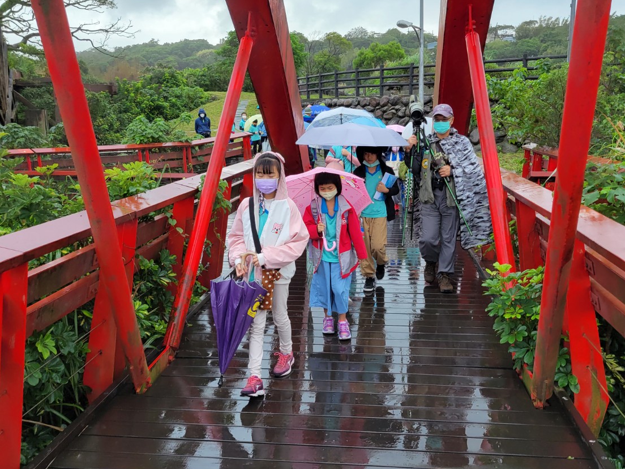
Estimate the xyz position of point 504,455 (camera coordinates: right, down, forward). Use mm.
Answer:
(856, 985, 2525)

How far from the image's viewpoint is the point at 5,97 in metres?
17.1

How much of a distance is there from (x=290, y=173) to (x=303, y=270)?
7.11 feet

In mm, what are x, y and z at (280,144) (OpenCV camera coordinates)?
(-390, -1097, 7118)

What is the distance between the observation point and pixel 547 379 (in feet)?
9.40

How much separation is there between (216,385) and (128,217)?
1.09m

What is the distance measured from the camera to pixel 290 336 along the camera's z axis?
3.54m

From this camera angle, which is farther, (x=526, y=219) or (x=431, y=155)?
(x=431, y=155)

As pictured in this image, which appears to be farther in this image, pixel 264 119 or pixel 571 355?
pixel 264 119

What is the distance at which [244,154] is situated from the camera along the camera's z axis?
11.1 metres

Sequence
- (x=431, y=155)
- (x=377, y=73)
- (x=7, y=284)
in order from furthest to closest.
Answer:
(x=377, y=73) > (x=431, y=155) > (x=7, y=284)

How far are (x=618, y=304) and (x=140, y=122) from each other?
1085 centimetres

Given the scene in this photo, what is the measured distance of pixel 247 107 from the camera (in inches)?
1219

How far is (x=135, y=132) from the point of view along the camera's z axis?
37.3 feet

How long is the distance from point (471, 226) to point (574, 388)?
2.13 m

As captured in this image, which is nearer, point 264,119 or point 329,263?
point 329,263

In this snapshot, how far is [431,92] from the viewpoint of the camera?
24010 mm

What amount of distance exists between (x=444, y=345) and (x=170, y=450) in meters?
1.99

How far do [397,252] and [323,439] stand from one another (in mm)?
4173

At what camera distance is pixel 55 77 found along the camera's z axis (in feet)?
8.03

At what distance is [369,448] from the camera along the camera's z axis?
8.68 ft

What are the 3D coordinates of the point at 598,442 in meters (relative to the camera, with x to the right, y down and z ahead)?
(1.29, 0.94, 2.54)

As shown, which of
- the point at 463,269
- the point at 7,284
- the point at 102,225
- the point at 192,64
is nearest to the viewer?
the point at 7,284
